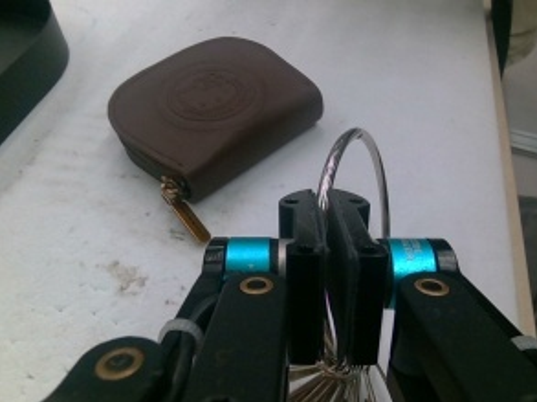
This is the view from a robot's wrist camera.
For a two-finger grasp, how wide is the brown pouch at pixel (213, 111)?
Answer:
10.5 centimeters
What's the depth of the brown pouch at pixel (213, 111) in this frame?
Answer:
21.2 centimeters
